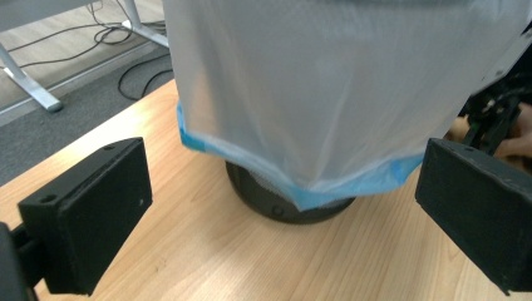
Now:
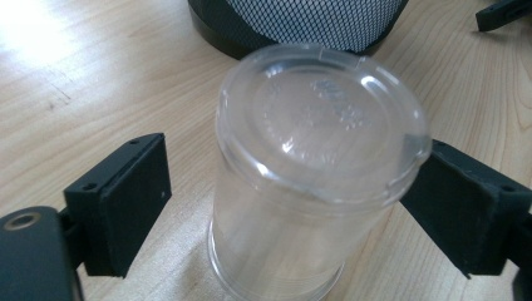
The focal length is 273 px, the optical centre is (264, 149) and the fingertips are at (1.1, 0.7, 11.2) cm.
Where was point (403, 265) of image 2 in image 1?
out of view
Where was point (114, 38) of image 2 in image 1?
[182, 204]
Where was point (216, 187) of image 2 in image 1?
out of view
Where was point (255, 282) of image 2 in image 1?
out of view
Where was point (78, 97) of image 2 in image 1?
[171, 259]
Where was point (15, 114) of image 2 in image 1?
[137, 278]
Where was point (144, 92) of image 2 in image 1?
[210, 251]
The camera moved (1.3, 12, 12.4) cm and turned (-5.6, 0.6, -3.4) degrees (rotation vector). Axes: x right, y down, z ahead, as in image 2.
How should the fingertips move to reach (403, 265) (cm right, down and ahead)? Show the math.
Same point in image 1: out of view, so can't triangulate
Estimated depth: about 13.5 cm
Right of the camera = (x - centre x) * depth / focal length = (403 - 264) * 13.5 / 273 = 6.9 cm
Down from the camera = (y - centre y) * depth / focal length = (265 - 149) * 13.5 / 273 = 5.7 cm
From the fingertips = (right, down, depth) - fingertips = (6.9, 5.7, 13.5) - (1.1, 0.7, 11.2) = (5.8, 5.0, 2.3) cm
Between the fingers? no
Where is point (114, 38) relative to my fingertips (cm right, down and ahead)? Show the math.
Same point in image 1: (182, 204)
Lens distortion: small
Corrected for the turn = (182, 204) rotated by (5.6, -0.6, 3.4) degrees = (178, 172)
Shift in y = 172 - 38 = 134 px
Pixels from centre = 172 - 149 = 23 px
Depth = (focal length * move down - pixels from centre * move ahead) / shift = (273 * 12 - 23 * 12.4) / 134 = (3276 - 285.2) / 134 = 2990.8 / 134 = 22.3 cm
Right of the camera: about -12.4 cm
Down from the camera: about -9.3 cm
From the fingertips = (right, down, depth) - fingertips = (-12.4, -9.3, 22.3) - (1.1, 0.7, 11.2) = (-13.5, -10.0, 11.1) cm
Between the fingers? no
